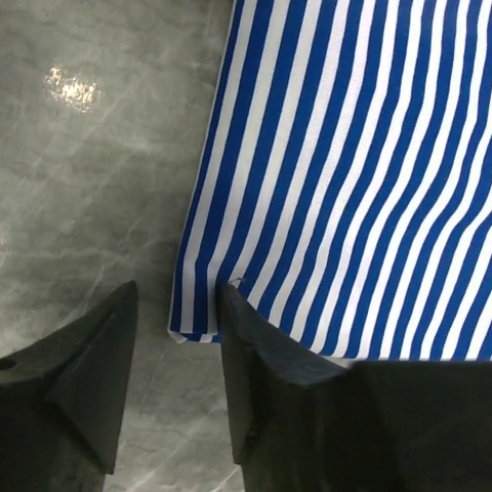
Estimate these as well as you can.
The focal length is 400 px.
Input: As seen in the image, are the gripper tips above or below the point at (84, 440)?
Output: above
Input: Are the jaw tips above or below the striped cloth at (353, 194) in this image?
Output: below
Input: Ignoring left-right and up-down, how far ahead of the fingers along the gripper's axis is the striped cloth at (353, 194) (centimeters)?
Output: 3.2 centimeters
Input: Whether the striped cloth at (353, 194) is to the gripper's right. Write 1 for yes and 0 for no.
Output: 1
